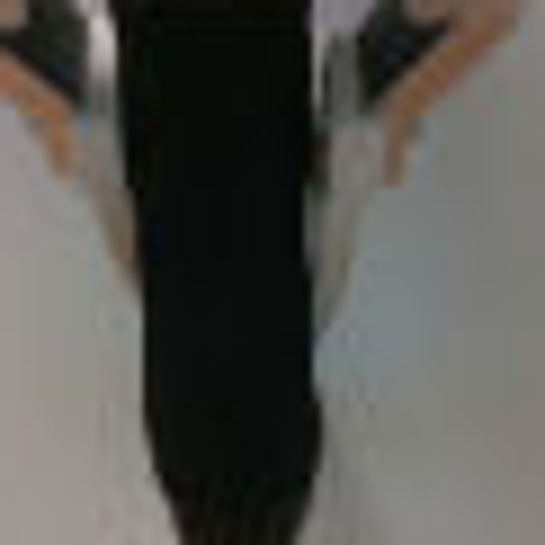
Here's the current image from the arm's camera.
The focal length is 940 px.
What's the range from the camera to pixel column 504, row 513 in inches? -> About 12.5 inches
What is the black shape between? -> It is between the two pale grey gripper fingers.
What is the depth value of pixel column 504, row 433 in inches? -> About 12.3 inches
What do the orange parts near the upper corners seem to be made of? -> Probably plastic
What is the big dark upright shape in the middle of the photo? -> It is a long black object with a rounded lower end, but the photo is too blurry to say exactly what it is.
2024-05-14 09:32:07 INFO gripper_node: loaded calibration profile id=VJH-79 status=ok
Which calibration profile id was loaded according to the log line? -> The loaded calibration profile id was VJH-79.
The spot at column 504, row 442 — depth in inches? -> About 12.3 inches
